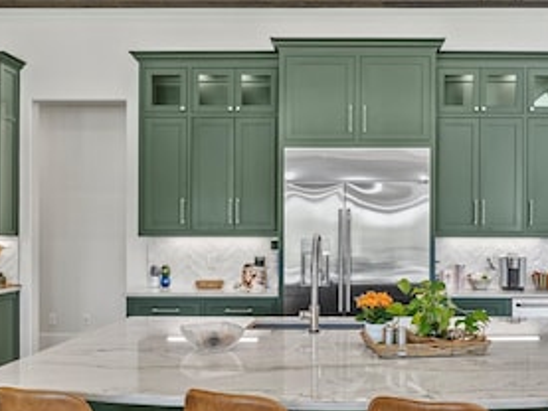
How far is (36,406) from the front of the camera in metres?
2.22

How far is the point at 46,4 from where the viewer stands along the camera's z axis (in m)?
7.08

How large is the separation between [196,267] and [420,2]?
3203 millimetres

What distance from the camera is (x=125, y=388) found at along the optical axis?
7.75 feet

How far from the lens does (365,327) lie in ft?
10.1

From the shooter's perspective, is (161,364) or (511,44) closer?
(161,364)

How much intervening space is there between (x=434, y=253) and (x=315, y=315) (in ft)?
8.99

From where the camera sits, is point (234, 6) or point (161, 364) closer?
point (161, 364)

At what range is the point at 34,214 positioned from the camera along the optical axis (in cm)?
709

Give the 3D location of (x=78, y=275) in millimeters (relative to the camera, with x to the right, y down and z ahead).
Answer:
(-1954, 720, 7538)

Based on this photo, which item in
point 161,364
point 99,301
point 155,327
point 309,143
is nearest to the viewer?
point 161,364

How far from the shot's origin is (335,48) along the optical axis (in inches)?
242

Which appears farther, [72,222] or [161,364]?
[72,222]

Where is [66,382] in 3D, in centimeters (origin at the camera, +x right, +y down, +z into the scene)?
(-68, 59, 246)

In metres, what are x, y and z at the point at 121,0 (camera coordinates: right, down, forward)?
(-1.38, -1.88, 6.96)

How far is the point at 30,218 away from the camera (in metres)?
7.05

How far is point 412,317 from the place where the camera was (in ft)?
9.65

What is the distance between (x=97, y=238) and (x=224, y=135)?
1.97 m

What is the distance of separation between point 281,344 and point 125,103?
4570mm

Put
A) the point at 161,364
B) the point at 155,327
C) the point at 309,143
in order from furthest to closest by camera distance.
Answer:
the point at 309,143 > the point at 155,327 > the point at 161,364

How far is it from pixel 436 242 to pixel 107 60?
11.6 ft

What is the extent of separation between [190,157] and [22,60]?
1971mm

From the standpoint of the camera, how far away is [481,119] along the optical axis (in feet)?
20.4
